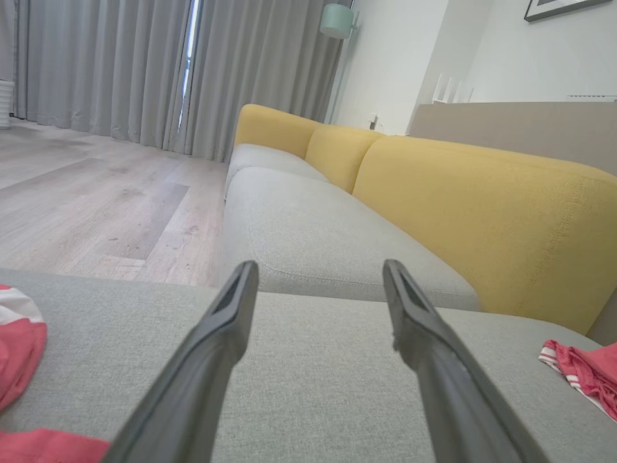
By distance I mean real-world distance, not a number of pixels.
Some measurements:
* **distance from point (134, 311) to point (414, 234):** 0.96 m
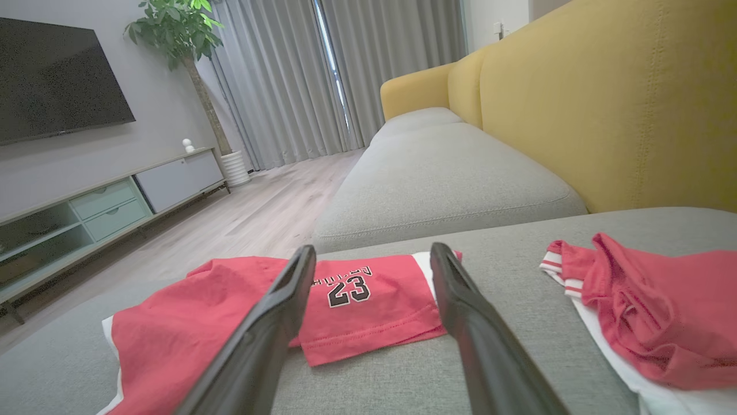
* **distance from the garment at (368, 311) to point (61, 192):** 2.62 m
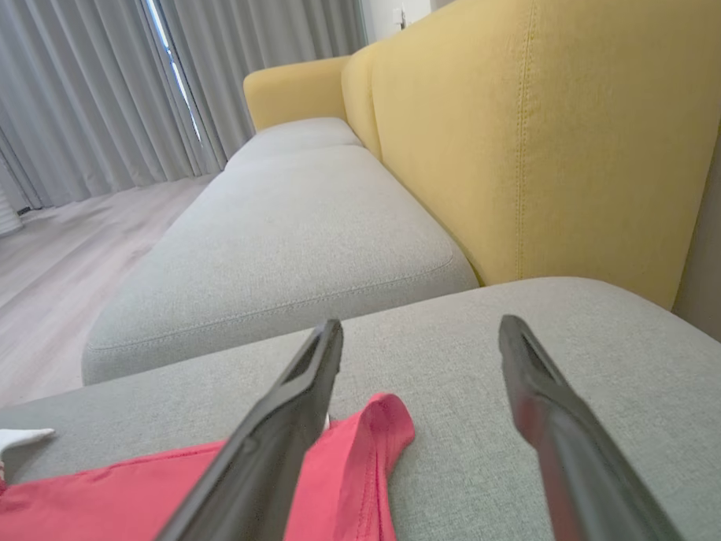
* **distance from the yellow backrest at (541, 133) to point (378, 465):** 0.39 m
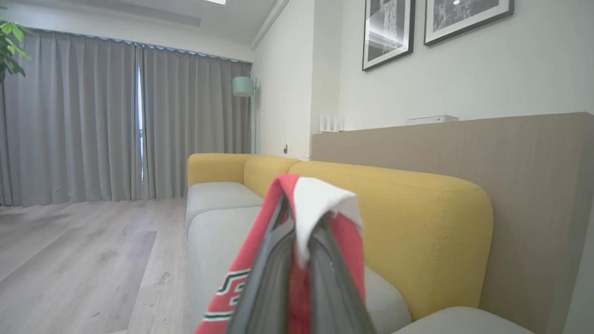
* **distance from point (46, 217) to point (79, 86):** 1.57 m
